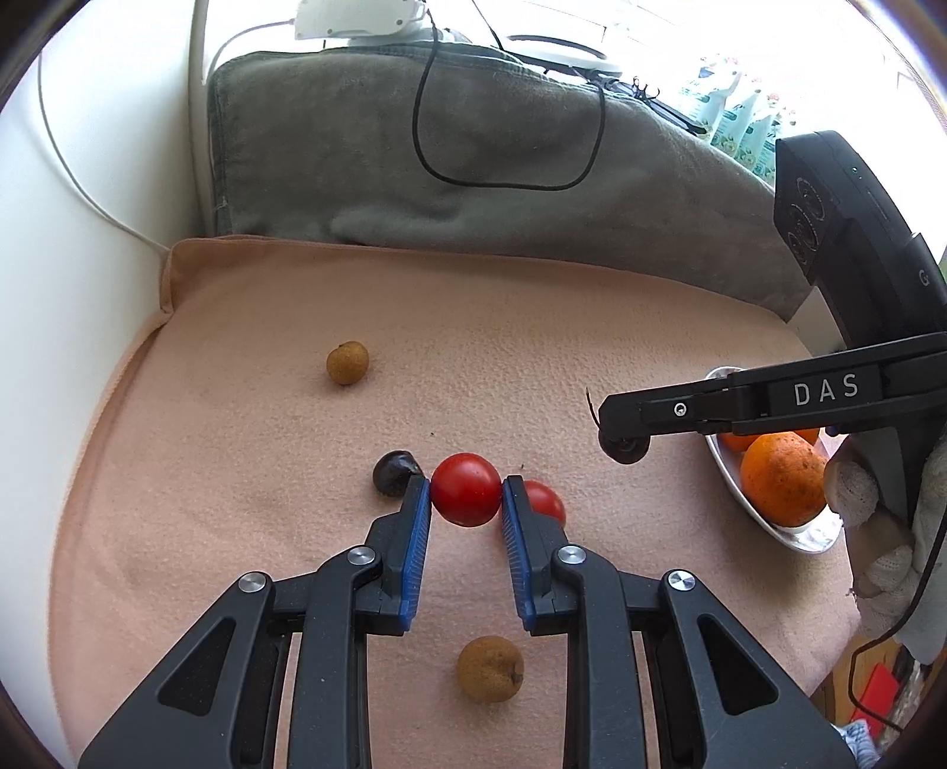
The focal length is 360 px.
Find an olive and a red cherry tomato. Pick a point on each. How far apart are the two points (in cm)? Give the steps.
Olive: pixel (396, 468), depth ~ 17.0 cm
Red cherry tomato: pixel (465, 481), depth ~ 11.4 cm
Offset in the image plane ~ 3.5 cm
Depth offset = 17.0 - 11.4 = 5.6 cm
Distance = sqrt(offset in the image plane**2 + depth offset**2) = sqrt(3.5**2 + 5.6**2) = 6.6 cm
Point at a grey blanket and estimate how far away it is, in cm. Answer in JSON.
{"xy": [311, 134], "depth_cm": 22.3}
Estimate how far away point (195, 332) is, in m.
0.217
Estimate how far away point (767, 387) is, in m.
0.077
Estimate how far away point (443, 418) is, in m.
0.212
